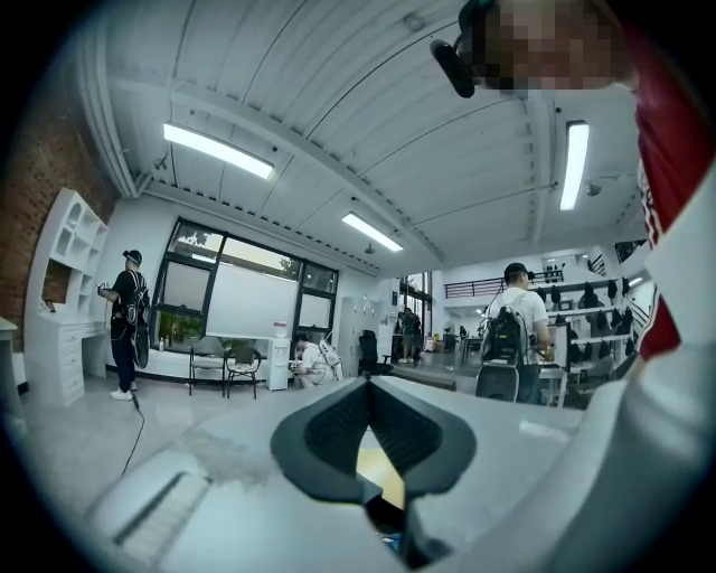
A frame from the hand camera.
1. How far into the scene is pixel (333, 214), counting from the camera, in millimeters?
2428 mm
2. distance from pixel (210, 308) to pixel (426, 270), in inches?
168.7 in
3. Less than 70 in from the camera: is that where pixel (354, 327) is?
no
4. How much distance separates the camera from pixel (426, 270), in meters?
3.669 m
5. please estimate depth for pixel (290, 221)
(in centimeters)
262.5 cm
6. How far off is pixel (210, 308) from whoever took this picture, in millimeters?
2194 mm
